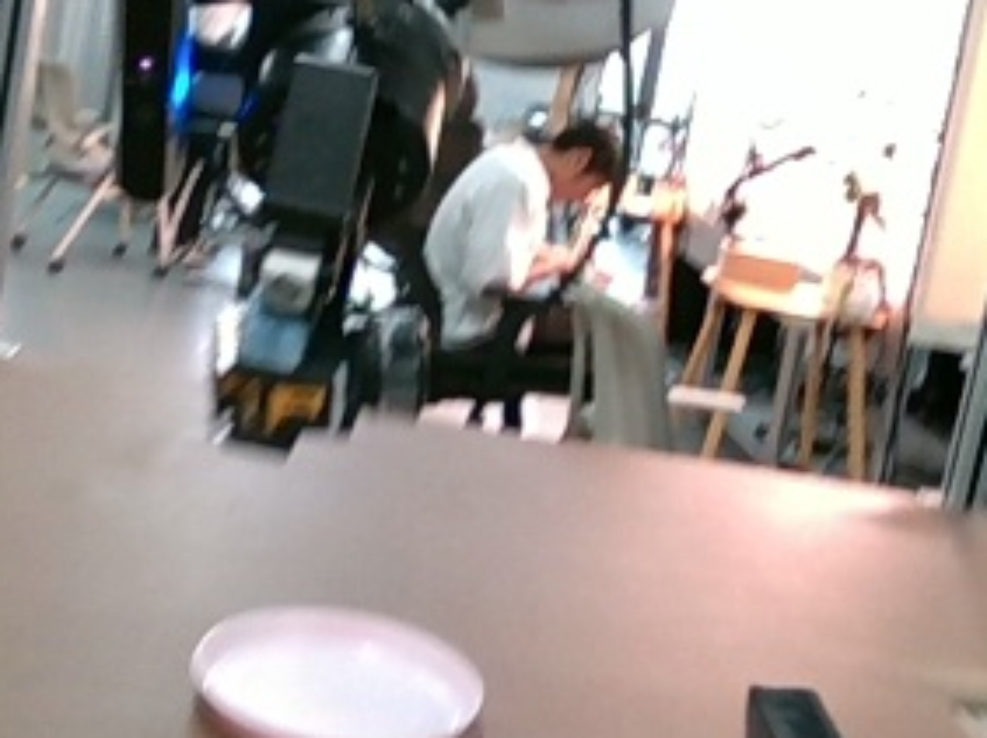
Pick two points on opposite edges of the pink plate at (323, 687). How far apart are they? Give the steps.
Real size ~ 19.2 cm
Edges: (194, 689), (481, 689)
Apparent size = 481 - 194 = 287 px
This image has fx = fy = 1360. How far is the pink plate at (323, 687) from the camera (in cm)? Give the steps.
Depth = focal length * real size / apparent size = 1360 * 19.2 / 287 = 91.0 cm
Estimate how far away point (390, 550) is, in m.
1.163
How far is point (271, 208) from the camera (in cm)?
53.1
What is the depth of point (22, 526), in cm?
106.2
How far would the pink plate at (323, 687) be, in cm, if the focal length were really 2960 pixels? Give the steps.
Depth = focal length * real size / apparent size = 2960 * 19.2 / 287 = 198.0 cm
